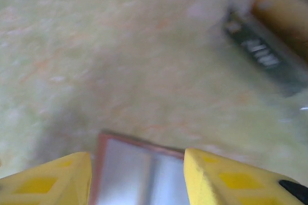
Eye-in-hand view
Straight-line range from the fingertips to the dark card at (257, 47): 15 centimeters.
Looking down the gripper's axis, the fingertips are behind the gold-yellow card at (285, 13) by 10 centimeters.
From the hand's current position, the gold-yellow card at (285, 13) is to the right.
